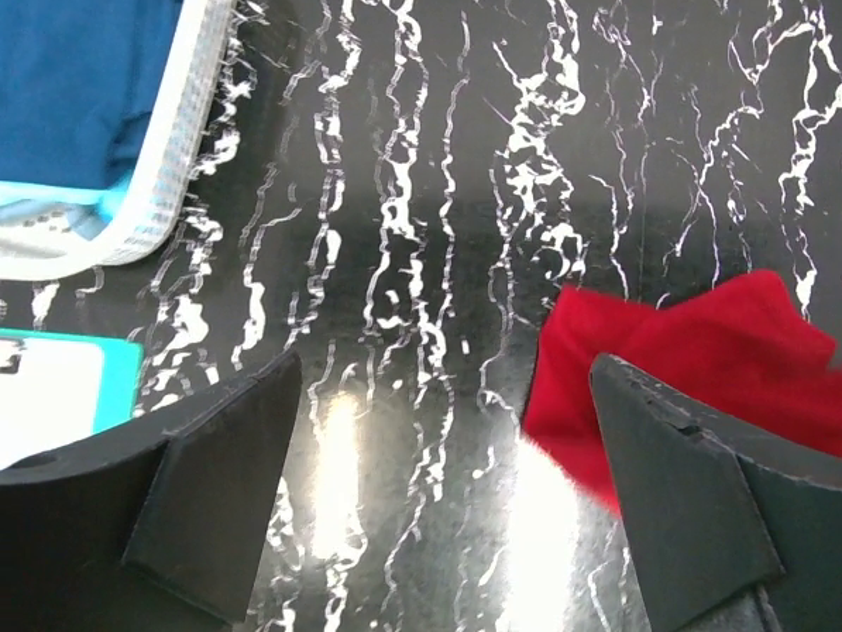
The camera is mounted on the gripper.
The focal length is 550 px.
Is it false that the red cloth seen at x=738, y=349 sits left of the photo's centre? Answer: yes
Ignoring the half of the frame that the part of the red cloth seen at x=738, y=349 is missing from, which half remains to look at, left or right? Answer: right
